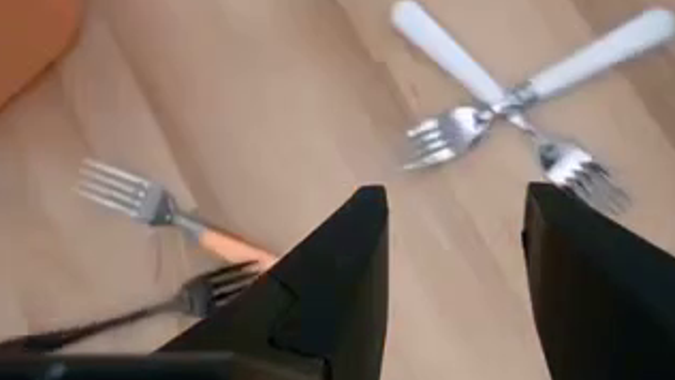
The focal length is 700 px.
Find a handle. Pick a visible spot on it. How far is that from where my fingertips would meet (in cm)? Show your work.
Where the fingertips would meet: at (465, 210), depth ~ 10.9 cm
Handle: at (415, 24), depth ~ 39.8 cm
Forward = object depth - fingertip depth = 39.8 - 10.9 = 28.9 cm
Right of the fingertips ~ 0.0 cm
Down from the fingertips ~ -5.8 cm
Distance = sqrt(forward**2 + right**2 + down**2) = sqrt(28.9**2 + 0.0**2 + (-5.8)**2) = 29.5 cm
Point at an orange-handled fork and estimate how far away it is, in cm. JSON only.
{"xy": [112, 186], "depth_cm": 43.6}
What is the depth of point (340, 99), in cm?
41.0
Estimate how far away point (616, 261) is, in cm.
7.8
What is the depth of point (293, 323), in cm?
6.3
